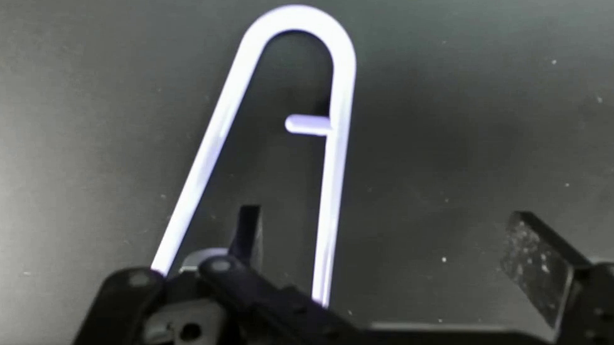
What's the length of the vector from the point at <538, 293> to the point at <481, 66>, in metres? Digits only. 0.075
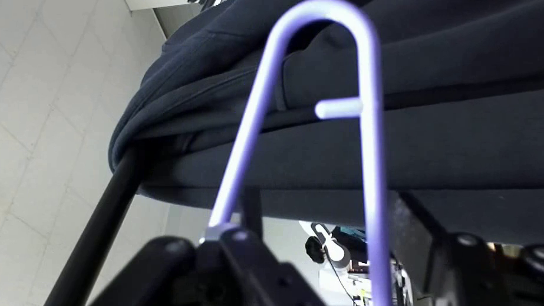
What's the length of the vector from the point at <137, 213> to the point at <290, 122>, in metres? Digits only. 2.531
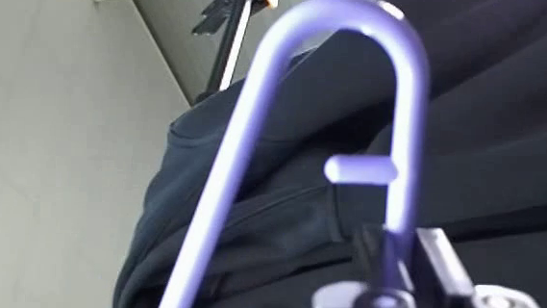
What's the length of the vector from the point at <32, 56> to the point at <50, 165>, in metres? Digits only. 0.375
